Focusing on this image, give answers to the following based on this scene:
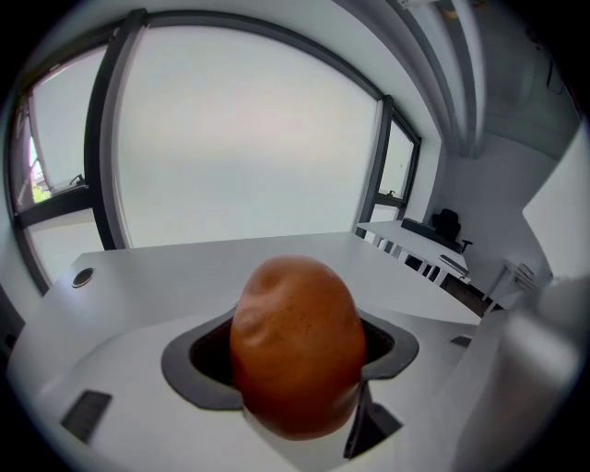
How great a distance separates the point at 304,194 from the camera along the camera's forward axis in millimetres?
850

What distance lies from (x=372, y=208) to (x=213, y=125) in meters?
1.257

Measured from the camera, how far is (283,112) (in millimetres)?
562

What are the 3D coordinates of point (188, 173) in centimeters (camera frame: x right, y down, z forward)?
(-46.9, -27.8, 49.1)

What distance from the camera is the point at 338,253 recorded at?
1.357 feet

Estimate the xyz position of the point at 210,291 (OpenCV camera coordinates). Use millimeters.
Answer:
(-160, 103, 229)

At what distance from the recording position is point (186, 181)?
50.0 cm

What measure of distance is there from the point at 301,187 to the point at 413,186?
1582mm

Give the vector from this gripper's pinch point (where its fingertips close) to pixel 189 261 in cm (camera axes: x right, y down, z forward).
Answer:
(-26.1, 0.5, 17.3)

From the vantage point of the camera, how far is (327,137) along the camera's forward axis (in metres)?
0.742

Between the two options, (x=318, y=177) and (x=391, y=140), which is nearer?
(x=318, y=177)

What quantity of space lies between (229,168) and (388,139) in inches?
47.79

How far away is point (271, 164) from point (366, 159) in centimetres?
81.1

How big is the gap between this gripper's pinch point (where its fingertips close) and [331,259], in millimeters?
286

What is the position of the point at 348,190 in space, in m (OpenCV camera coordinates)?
(0.421, -0.368, 1.028)

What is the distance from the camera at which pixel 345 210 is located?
1107 millimetres

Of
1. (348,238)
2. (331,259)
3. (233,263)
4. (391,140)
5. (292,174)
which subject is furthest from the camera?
(391,140)

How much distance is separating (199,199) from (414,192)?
2140 millimetres

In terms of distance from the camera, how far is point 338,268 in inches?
13.71

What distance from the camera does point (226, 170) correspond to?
1.874ft

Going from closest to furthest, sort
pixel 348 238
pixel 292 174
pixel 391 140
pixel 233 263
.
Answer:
1. pixel 233 263
2. pixel 348 238
3. pixel 292 174
4. pixel 391 140

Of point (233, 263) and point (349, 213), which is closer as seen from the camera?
point (233, 263)

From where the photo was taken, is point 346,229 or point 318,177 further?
point 346,229

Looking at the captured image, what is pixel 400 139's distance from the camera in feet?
3.373

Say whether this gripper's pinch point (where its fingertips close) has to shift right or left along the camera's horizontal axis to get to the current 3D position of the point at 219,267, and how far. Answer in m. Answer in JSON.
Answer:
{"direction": "left", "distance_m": 0.180}

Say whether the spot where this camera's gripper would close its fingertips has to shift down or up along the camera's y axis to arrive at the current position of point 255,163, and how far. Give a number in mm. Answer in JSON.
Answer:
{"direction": "up", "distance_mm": 415}

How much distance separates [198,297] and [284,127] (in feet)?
2.576
